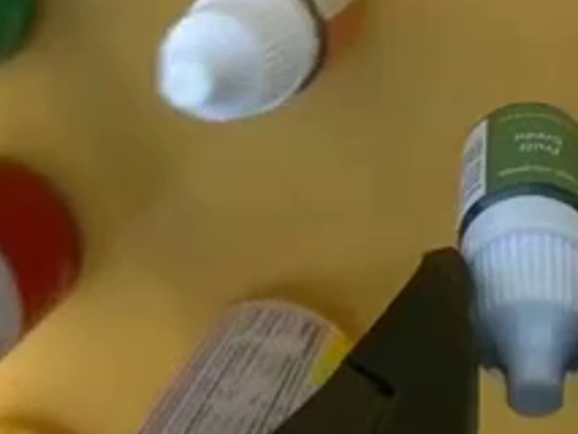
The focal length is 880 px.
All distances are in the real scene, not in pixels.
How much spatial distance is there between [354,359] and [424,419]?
0.01 metres

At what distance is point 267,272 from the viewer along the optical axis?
0.575ft

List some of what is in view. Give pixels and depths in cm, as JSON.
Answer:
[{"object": "green-labelled vial", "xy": [530, 202], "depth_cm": 10.1}]

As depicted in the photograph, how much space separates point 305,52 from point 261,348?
0.191ft

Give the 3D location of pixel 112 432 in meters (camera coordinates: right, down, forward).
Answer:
(-0.036, 0.046, 0.204)

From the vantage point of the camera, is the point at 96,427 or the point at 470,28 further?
the point at 96,427

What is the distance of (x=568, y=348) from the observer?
92 mm

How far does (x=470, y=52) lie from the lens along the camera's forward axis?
14.4 centimetres

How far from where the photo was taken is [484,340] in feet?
0.31

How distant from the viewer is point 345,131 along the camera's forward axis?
0.518 ft

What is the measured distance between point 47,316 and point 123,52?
0.169ft

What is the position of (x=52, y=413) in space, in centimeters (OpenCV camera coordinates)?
(-4.9, 4.2, 20.6)

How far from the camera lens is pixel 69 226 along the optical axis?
0.18 metres

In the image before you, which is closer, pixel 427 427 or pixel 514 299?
pixel 427 427

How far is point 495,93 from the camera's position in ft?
0.48

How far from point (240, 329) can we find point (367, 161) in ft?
0.12

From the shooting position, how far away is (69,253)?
177 mm

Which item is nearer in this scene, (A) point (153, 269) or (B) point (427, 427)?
(B) point (427, 427)
